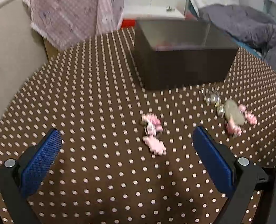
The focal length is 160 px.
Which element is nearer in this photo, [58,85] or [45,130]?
[45,130]

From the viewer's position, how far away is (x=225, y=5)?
112.8 centimetres

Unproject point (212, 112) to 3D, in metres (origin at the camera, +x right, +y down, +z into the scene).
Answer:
(0.099, 0.004, 0.204)

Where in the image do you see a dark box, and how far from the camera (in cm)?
[182,54], 17.9 cm

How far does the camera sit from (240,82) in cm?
24.8

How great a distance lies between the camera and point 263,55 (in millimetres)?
849

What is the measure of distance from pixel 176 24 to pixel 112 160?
20.6 cm

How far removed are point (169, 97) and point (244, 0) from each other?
198.8 centimetres

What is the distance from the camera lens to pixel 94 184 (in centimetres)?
14.0

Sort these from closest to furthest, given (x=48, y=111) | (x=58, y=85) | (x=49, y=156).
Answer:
(x=49, y=156) < (x=48, y=111) < (x=58, y=85)

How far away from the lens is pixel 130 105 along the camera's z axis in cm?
20.4

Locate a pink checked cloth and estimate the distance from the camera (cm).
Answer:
[76,4], 69.0 cm

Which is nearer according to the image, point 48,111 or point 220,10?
point 48,111

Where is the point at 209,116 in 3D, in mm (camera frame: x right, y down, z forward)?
(94, 9, 200)

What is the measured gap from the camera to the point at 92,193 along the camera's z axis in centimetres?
13.4

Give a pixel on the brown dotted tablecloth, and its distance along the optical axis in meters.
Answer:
(87, 104), 0.197 meters

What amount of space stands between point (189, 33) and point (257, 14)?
1.54 metres

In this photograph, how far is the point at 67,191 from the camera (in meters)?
0.13

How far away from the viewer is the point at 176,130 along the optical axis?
0.19 meters

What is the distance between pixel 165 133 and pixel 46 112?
146 millimetres
